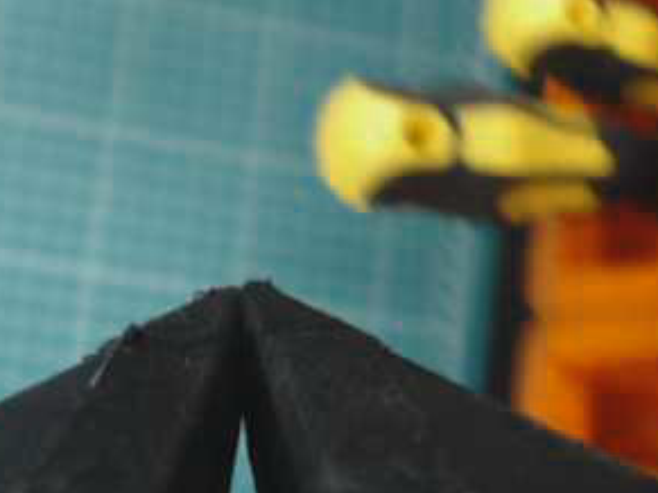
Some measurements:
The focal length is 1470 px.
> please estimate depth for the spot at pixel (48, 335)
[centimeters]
46 cm
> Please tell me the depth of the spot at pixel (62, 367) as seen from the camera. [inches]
5 in
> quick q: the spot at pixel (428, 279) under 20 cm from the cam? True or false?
False
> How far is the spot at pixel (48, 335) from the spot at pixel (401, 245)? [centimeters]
12 cm
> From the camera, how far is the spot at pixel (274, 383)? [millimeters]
119 mm
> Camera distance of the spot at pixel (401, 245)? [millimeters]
494 mm
